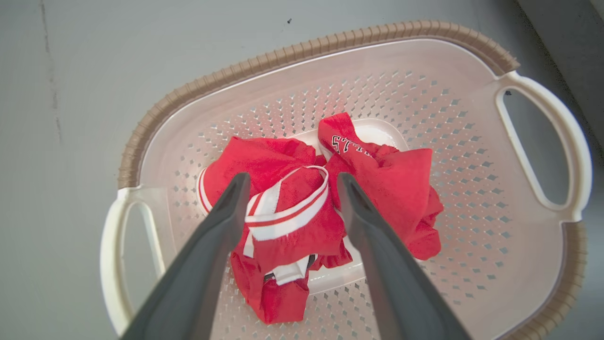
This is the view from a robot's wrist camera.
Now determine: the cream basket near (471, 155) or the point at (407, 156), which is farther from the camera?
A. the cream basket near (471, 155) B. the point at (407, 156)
A.
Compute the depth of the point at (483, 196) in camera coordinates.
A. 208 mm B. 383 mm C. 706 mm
A.
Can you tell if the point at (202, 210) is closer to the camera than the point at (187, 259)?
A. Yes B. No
B.
